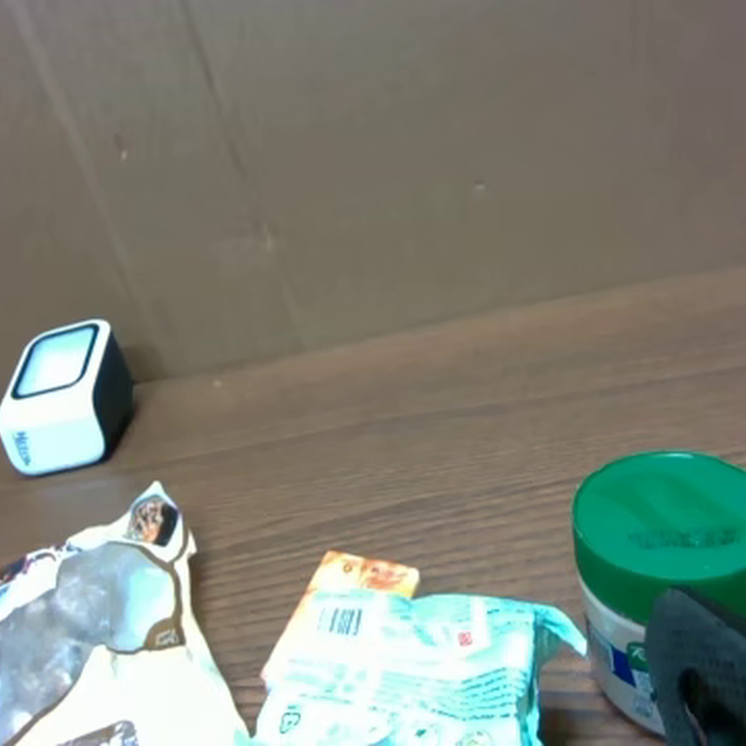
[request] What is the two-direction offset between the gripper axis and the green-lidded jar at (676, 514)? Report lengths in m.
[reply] 0.119 meters to the right; 0.069 meters down.
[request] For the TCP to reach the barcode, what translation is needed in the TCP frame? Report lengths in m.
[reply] 0.005 meters to the right; 0.140 meters down; 0.140 meters forward.
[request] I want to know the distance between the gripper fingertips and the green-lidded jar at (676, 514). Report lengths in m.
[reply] 0.180 meters.
